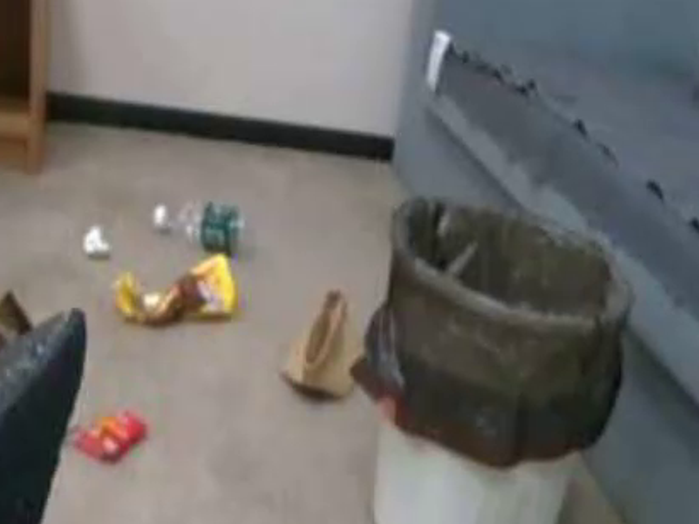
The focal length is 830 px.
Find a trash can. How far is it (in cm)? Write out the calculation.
Pixel: (488, 366)
Endpoints: (357, 374), (599, 433)
Size in pixels = sqrt((599 - 357)^2 + (433 - 374)^2) = 249 px
Physical size ≈ 24.1 cm
Distance = focal length * physical size / size in pixels = 830 * 24.1 / 249 = 80.3 cm
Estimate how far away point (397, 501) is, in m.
0.859
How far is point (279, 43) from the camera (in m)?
1.897
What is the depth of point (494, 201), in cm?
139.6
